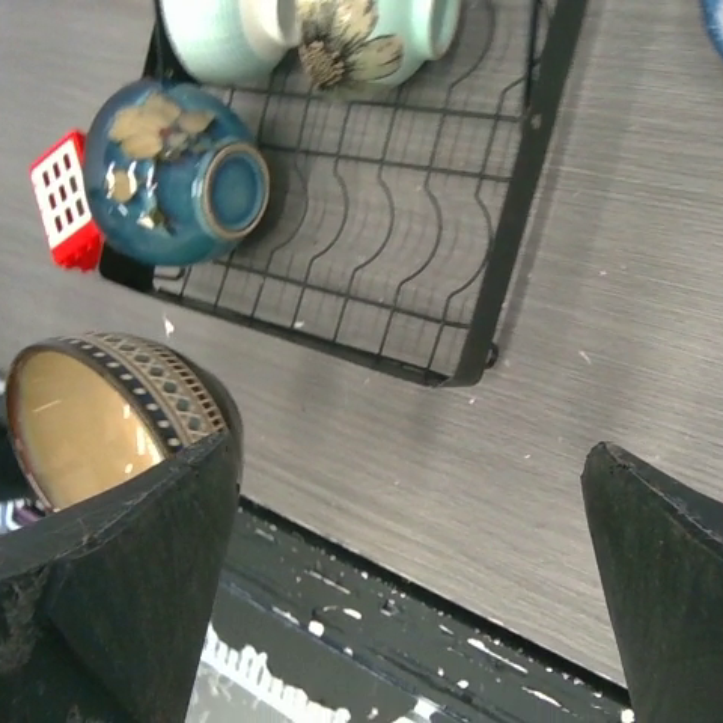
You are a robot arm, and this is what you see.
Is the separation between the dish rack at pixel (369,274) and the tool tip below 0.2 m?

No

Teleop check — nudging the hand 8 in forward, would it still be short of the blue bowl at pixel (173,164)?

Yes

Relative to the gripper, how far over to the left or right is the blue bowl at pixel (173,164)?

Left: 0.141 m

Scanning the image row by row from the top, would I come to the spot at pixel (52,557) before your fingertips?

No

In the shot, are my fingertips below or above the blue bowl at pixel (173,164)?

Below

